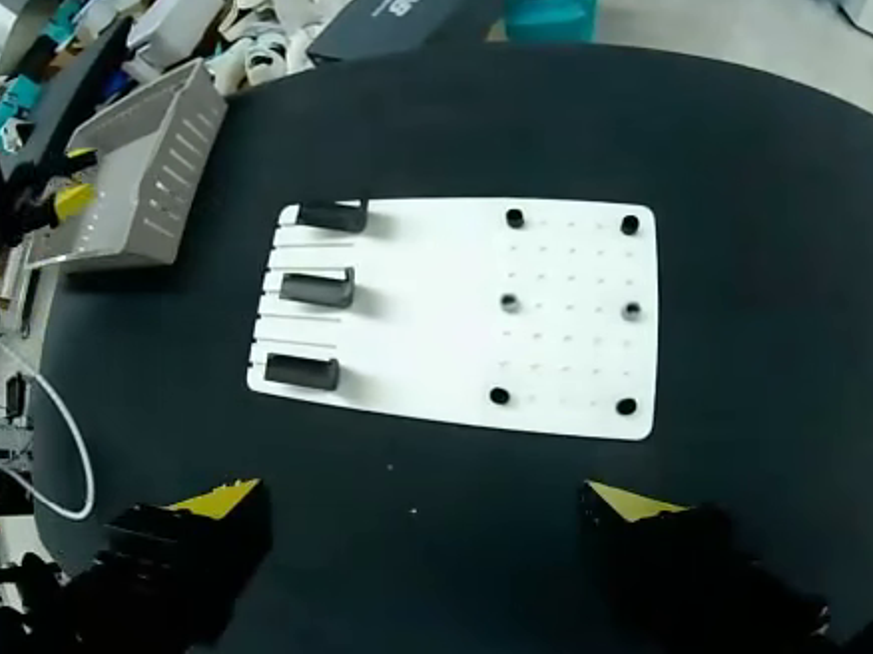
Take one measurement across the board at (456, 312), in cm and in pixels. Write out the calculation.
True size ~ 16.0 cm
Edge pixels: (448, 422), (466, 198)
Apparent size = sqrt((466 - 448)**2 + (422 - 198)**2) = 225 px
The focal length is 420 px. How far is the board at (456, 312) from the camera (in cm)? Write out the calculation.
Distance = focal length * true size / apparent size = 420 * 16.0 / 225 = 29.9 cm
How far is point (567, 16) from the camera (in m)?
0.839
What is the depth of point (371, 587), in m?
0.266
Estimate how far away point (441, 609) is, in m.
0.250
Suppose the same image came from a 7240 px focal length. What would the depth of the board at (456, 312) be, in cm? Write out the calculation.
Distance = focal length * true size / apparent size = 7240 * 16.0 / 225 = 514.8 cm
